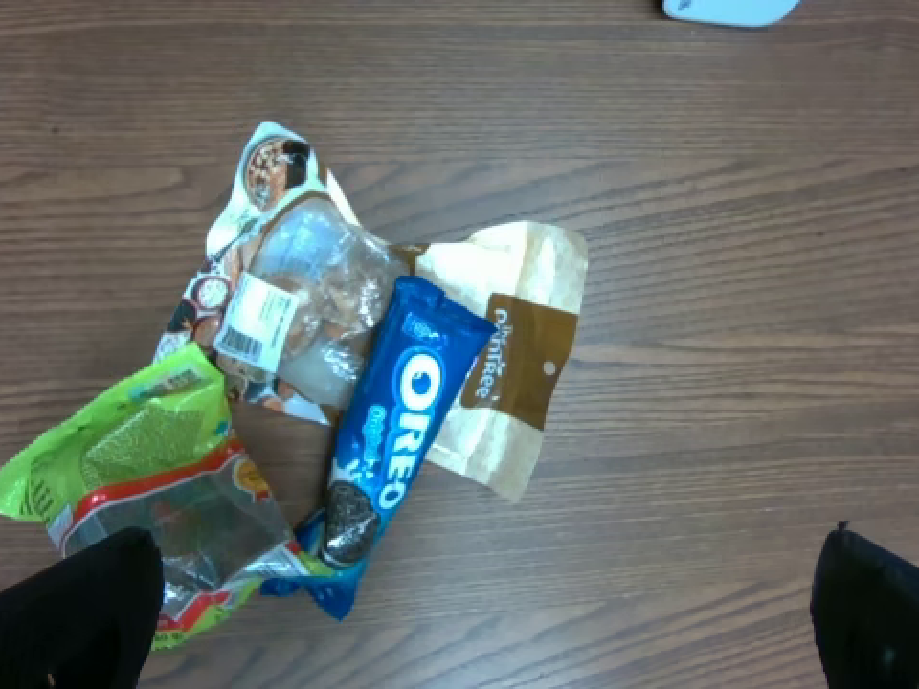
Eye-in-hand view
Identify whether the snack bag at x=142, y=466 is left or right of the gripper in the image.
Hmm, left.
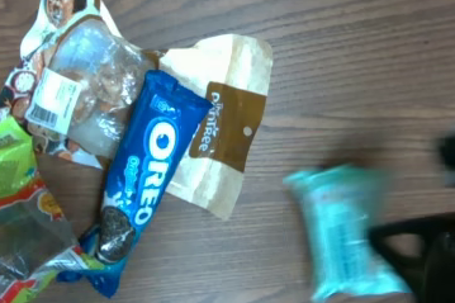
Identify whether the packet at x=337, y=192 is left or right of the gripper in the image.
Hmm, right.
